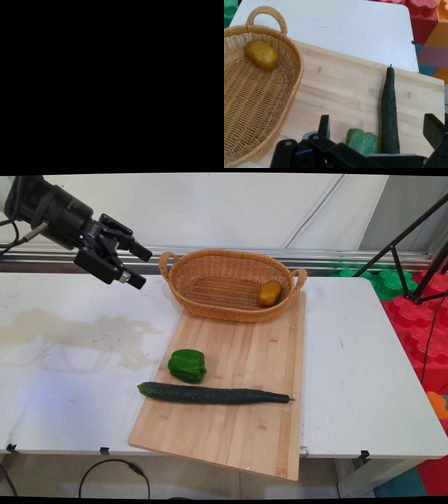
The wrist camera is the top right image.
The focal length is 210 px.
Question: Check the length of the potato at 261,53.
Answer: Around 9.1cm

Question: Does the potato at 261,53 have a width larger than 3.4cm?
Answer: Yes

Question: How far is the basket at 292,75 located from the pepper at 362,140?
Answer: Around 24.9cm

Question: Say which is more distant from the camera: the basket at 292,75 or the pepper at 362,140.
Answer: The basket

